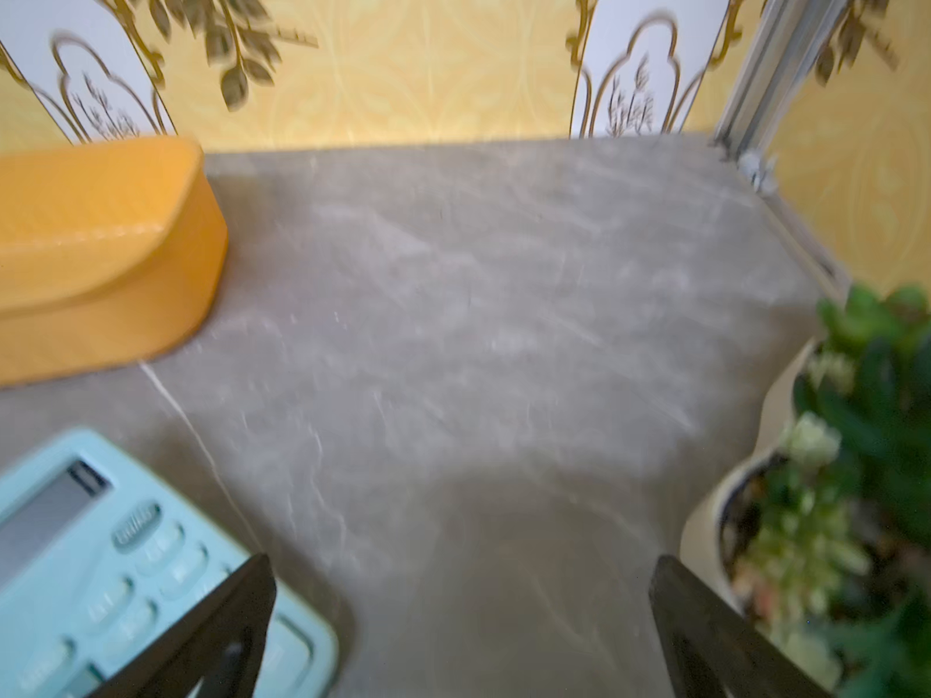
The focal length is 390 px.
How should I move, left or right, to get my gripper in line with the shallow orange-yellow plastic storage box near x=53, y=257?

Left.

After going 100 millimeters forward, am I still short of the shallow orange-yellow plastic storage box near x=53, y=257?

Yes.

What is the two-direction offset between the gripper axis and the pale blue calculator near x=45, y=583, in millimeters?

152 millimeters to the left, then 49 millimeters down.

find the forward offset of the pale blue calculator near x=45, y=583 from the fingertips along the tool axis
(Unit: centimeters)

3.0 centimeters.

